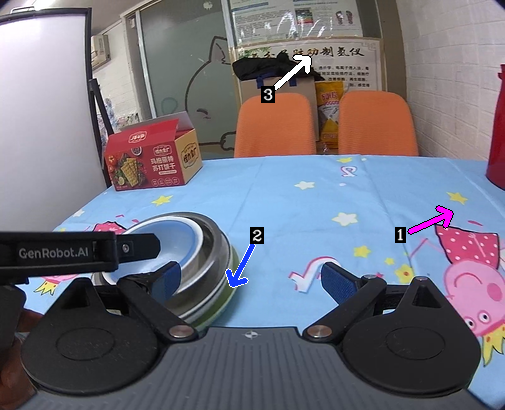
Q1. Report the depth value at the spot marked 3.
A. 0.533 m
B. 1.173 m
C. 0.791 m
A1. B.

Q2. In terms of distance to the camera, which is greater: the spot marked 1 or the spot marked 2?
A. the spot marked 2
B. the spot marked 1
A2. B.

